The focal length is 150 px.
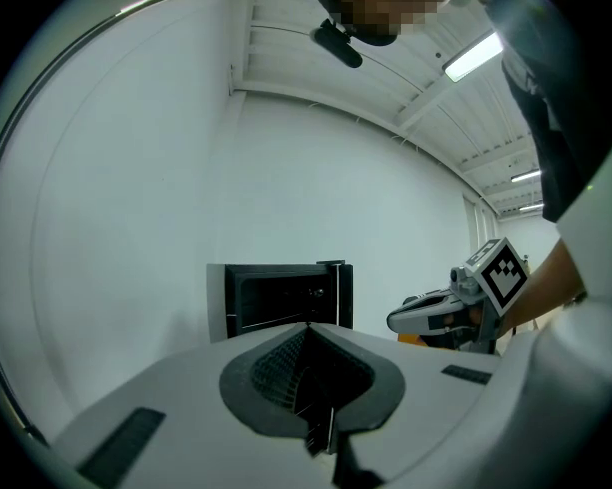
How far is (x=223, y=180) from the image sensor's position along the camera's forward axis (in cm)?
103.5

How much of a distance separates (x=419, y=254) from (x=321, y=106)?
6.957 feet

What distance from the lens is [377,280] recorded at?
53.89 inches

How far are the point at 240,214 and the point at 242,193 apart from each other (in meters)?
0.170

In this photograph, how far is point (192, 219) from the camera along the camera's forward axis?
2.757 feet

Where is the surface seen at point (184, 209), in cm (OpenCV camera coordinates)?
(-71.1, -20.7, 73.0)

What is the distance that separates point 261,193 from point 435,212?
233.5 centimetres

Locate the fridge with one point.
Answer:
(280,294)

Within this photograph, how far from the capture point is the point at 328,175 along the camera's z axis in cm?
131.8

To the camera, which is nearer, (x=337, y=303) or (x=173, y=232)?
(x=337, y=303)

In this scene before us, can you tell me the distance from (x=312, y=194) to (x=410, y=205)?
4.226ft

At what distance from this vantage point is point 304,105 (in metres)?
1.337

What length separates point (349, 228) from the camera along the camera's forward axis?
52.15 inches

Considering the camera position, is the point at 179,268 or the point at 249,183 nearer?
the point at 179,268

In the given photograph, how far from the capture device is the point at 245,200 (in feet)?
3.544

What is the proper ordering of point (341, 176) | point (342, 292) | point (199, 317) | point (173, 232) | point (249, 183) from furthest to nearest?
point (341, 176) → point (249, 183) → point (199, 317) → point (173, 232) → point (342, 292)

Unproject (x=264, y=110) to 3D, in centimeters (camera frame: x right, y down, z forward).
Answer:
(-41.4, -135.8, 119.8)

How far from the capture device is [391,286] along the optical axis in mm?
1416
